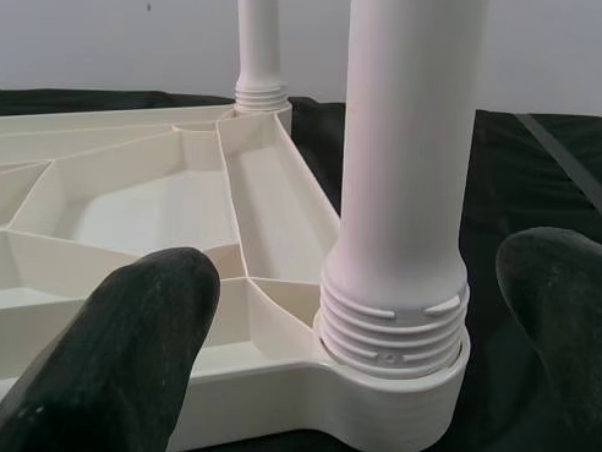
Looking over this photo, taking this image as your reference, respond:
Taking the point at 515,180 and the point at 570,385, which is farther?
the point at 515,180

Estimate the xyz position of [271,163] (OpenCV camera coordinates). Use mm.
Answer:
(-25, -54, 421)

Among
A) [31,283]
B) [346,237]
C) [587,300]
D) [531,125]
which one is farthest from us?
[531,125]

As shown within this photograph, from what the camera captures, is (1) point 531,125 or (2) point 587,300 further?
(1) point 531,125

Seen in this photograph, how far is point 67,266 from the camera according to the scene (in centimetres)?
24.0

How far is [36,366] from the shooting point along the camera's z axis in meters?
0.063

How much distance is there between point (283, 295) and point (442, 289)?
71 millimetres

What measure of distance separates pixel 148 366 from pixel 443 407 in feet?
0.418

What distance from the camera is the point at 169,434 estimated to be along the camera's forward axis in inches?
3.25

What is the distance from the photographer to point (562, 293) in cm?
7.7

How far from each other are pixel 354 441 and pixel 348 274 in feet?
0.197

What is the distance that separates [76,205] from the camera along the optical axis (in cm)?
34.0

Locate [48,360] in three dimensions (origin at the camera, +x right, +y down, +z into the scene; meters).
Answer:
(-0.031, 0.017, 0.062)

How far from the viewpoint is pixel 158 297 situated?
0.246 ft

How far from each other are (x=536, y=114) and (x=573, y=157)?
12.2 centimetres

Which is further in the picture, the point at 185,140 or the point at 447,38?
the point at 185,140

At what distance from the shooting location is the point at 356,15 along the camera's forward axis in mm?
129

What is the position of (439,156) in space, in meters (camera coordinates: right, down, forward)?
(0.039, -0.020, 0.137)

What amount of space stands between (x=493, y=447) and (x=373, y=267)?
0.081m

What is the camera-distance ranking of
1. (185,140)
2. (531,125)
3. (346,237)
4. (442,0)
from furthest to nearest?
(531,125) > (185,140) > (346,237) > (442,0)

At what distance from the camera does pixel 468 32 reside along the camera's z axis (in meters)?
0.124

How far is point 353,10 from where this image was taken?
0.428ft

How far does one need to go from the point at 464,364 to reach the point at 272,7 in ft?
1.173
